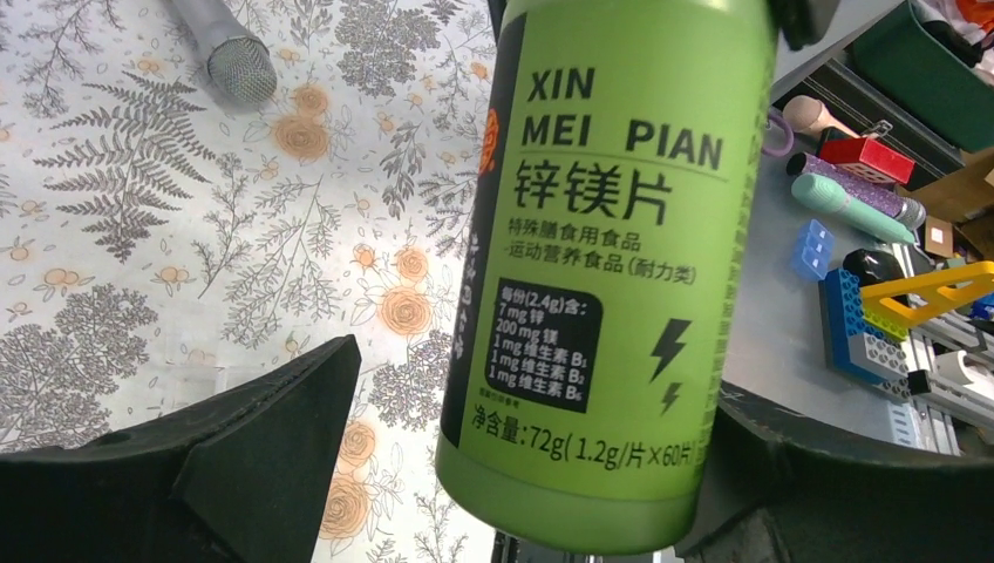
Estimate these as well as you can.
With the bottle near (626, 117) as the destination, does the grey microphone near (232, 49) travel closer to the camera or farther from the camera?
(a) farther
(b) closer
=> b
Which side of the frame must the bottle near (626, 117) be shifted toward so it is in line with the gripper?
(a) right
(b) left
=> b
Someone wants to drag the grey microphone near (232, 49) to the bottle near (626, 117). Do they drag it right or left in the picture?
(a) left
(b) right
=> b
